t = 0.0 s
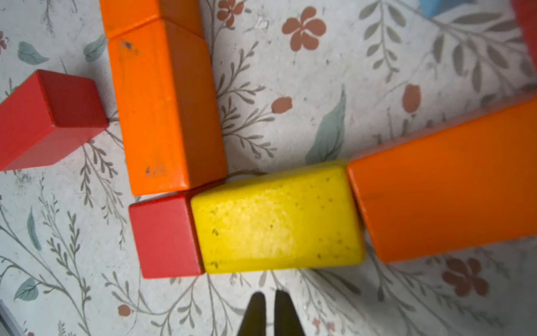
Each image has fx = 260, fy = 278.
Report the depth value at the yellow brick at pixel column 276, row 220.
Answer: 88 millimeters
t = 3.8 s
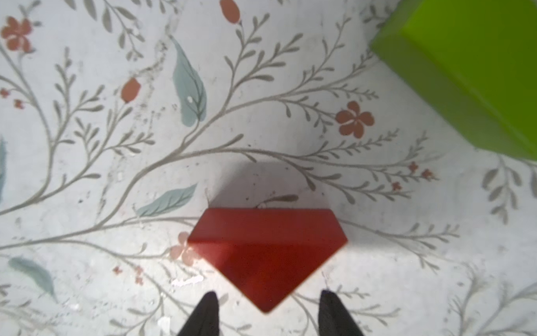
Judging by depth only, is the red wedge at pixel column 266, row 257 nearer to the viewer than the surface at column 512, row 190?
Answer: yep
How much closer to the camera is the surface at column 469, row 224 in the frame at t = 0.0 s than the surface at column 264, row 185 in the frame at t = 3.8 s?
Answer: 48 millimeters
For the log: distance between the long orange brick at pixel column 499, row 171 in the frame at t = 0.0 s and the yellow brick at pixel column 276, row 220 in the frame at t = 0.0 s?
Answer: 61 millimeters
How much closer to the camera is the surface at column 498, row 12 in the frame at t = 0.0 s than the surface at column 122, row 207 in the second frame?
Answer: 39 millimeters
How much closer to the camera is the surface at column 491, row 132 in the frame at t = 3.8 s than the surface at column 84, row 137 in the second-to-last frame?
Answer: 61 millimeters
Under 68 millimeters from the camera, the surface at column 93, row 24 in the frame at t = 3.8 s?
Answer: nope
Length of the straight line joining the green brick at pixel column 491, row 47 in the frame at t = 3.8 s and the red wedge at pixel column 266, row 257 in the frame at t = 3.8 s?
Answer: 93 millimeters
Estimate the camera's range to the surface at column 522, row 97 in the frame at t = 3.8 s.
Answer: 79 millimeters
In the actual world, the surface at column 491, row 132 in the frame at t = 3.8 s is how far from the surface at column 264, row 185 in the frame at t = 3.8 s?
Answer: 84 millimeters
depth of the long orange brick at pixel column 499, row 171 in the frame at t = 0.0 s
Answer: 64 millimeters
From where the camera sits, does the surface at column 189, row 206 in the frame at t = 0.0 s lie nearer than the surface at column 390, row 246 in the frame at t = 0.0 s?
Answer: nope
